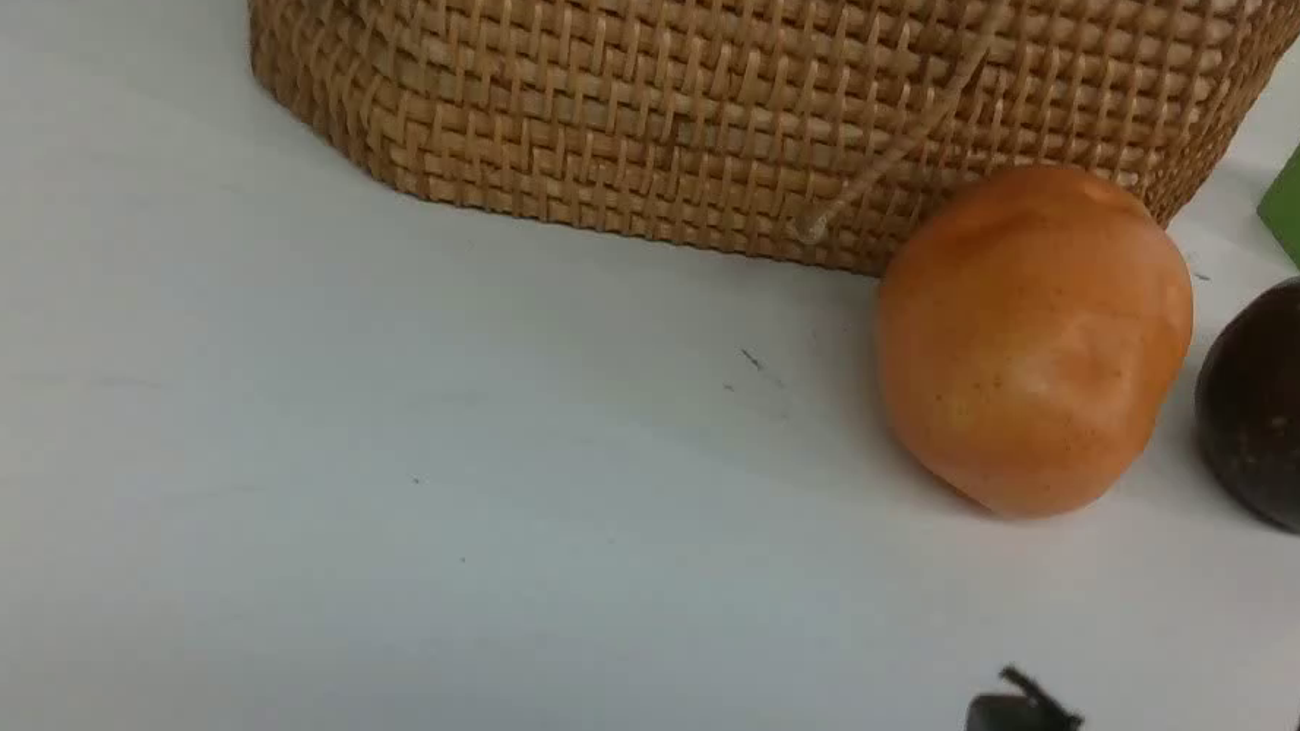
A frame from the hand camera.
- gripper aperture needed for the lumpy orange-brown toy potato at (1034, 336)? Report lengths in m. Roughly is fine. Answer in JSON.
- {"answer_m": 0.07}
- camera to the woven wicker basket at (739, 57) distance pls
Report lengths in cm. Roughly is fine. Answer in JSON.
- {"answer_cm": 29}
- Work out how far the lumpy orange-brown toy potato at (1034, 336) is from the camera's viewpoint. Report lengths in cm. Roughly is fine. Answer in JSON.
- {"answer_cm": 26}
